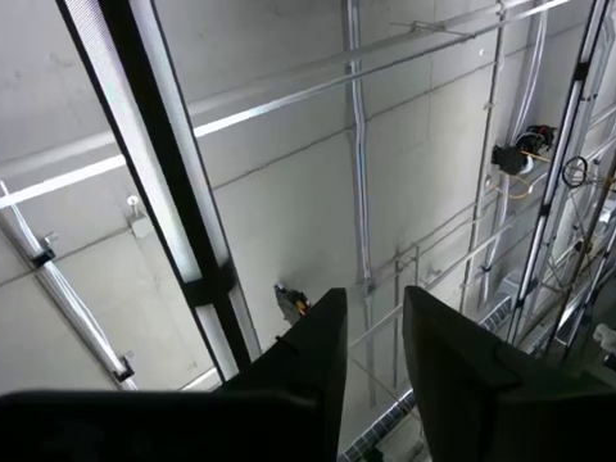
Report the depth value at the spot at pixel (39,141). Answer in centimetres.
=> 158.3 cm.
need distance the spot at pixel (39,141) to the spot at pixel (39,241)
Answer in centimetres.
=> 45.9 cm.
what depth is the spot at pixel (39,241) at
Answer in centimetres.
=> 180.6 cm.
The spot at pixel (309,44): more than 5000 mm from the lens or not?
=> No.
